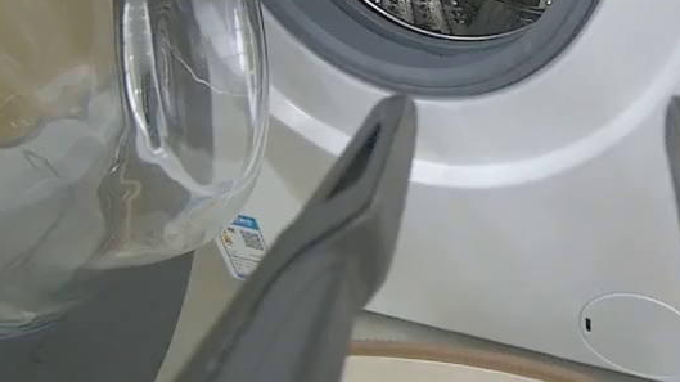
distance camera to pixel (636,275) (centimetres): 50.9
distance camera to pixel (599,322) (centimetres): 56.8
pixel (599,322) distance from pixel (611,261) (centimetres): 8.2
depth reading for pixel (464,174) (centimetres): 55.3
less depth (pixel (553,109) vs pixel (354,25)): pixel (553,109)
